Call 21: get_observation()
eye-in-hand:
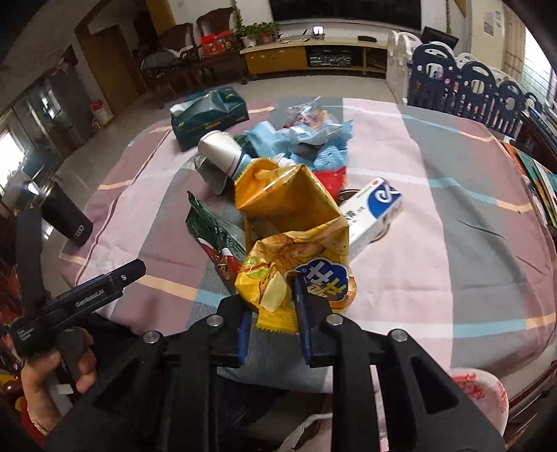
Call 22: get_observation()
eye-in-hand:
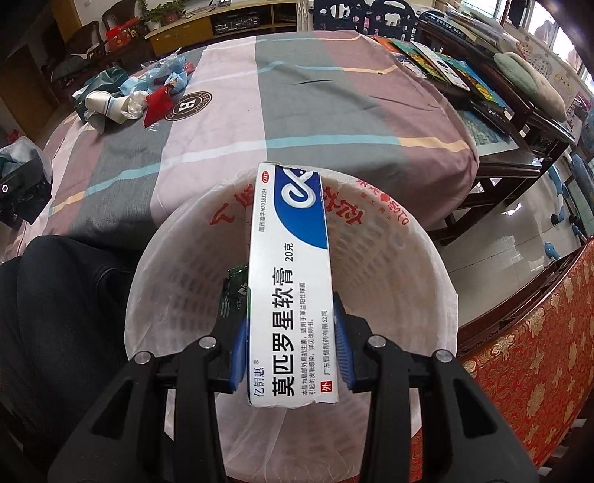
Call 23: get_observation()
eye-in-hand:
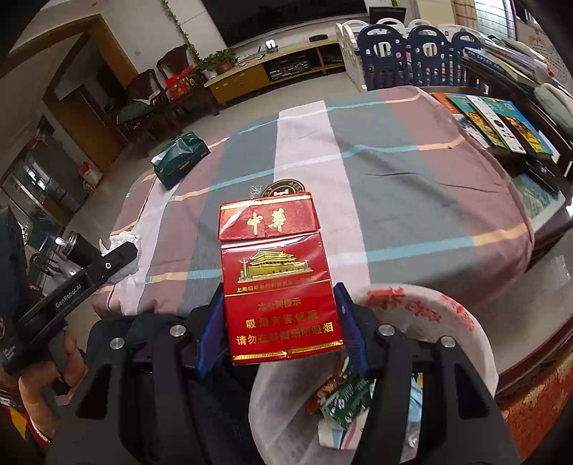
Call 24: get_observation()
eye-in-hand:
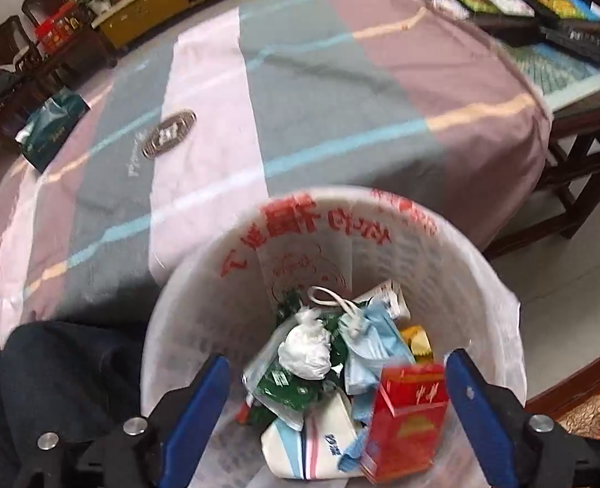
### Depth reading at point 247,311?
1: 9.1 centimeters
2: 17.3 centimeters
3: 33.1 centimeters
3

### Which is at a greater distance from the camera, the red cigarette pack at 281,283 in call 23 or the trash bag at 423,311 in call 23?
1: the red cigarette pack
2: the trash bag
2

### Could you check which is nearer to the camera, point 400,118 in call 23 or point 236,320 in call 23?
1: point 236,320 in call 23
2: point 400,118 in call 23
1

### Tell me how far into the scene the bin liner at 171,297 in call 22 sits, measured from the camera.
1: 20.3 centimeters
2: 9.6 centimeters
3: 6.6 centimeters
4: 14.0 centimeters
1

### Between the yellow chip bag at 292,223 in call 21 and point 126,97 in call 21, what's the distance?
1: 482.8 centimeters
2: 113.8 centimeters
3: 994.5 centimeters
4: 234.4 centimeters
1

